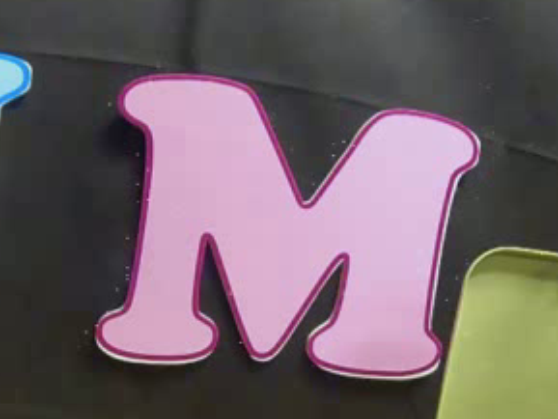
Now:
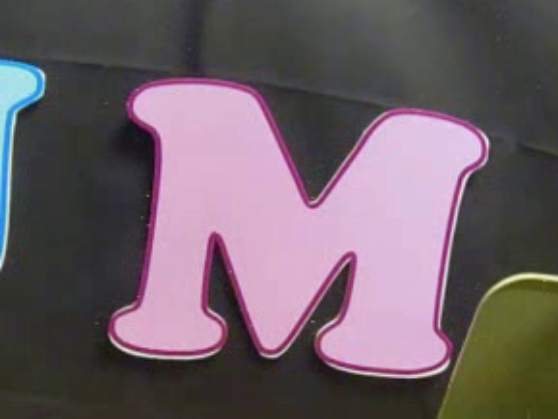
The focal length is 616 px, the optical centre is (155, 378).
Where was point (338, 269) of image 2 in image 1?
[331, 270]
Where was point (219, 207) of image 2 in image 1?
[211, 206]
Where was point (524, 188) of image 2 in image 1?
[513, 189]
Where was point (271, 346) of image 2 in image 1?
[262, 349]
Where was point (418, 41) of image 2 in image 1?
[411, 40]
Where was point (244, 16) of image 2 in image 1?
[237, 12]
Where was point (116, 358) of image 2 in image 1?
[103, 363]
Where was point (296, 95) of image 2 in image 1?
[290, 93]
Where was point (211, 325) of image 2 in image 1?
[201, 328]
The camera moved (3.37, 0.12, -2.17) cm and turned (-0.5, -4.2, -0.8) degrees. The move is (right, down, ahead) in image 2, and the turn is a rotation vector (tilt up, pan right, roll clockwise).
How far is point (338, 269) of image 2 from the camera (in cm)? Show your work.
In image 1: (331, 270)
Lens distortion: too large to triangulate
Estimated depth ≈ 58.3 cm
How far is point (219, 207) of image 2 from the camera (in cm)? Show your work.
In image 1: (211, 206)
Lens distortion: too large to triangulate
Estimated depth ≈ 56.6 cm
